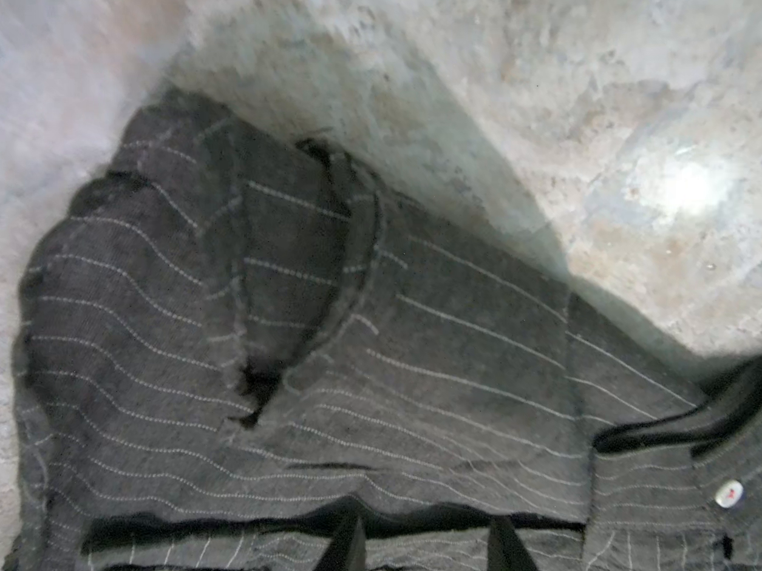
**Question:** What lateral correction lines the TCP up with the button at pixel 730,492? No need to be exact.
**Answer:** 13 centimetres to the right

**Question:** How much should the hand move up or down, in its own frame, to line up with the striped cloth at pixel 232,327? No need to be exact.
**Answer:** 4 centimetres up

**Question:** Checking alignment with the striped cloth: does the arm go left or right?
**Answer:** left

**Question:** How far forward of the tool tip is the button at pixel 730,492, along the tool axis? No need to be exact.
**Answer:** 6 centimetres

